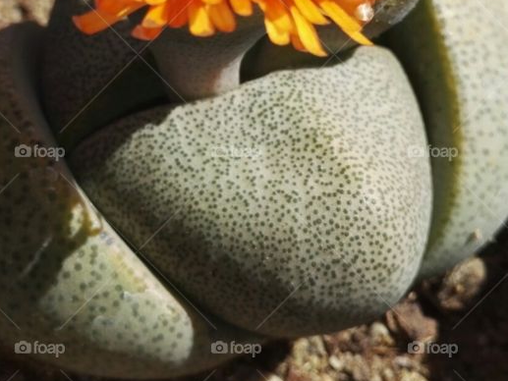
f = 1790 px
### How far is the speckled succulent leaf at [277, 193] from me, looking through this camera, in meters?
Around 0.231 meters.

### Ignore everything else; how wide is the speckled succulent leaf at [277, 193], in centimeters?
Around 4.4 centimeters across.

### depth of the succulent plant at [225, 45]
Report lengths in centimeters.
22.4 centimeters or so.

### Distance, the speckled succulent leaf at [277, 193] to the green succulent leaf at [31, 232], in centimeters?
Around 3.2 centimeters, point to point.

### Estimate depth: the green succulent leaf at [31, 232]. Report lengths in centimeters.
The depth is 23.1 centimeters.

